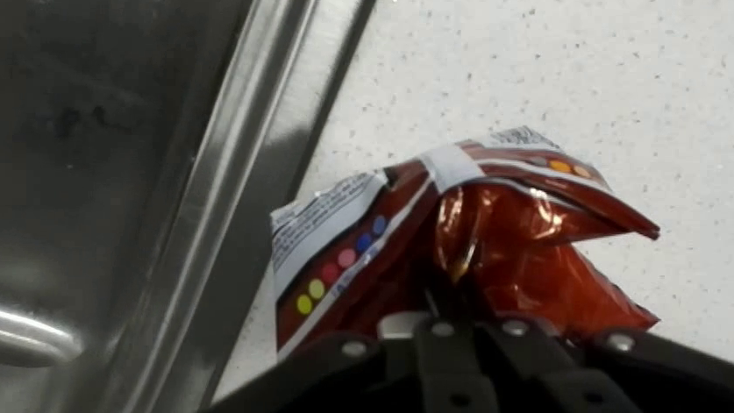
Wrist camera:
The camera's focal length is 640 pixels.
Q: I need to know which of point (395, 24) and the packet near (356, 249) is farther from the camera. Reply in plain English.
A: Point (395, 24).
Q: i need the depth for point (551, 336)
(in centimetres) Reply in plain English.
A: It's about 12.3 centimeters away.
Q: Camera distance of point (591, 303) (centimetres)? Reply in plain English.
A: Depth: 15.9 centimeters.
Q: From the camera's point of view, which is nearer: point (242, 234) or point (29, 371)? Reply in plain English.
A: I'd say point (242, 234).
